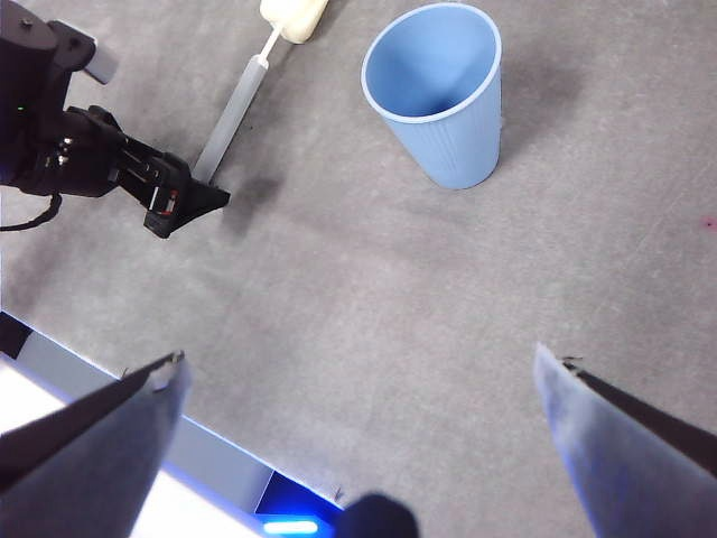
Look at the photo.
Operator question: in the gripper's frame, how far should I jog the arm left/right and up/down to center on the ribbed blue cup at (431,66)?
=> 45 millimetres right; 75 millimetres up
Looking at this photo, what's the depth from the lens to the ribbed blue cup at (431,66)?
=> 346 millimetres
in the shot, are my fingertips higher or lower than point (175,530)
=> Higher
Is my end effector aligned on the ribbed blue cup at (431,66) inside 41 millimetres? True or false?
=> False
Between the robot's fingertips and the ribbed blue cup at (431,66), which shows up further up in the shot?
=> The ribbed blue cup at (431,66)
